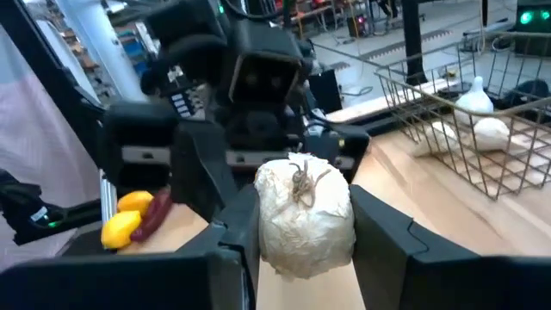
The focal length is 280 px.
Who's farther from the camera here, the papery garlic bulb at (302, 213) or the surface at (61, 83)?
I think the surface at (61, 83).

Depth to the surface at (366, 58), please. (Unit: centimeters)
I'd say 421.8 cm.

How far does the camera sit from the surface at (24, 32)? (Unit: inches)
The depth is 17.2 in.

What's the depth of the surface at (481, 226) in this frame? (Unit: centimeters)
It's roughly 29.8 cm from the lens.

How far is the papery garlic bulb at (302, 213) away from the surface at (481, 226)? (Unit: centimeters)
About 30.3 cm apart.

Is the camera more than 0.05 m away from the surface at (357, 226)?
Yes.

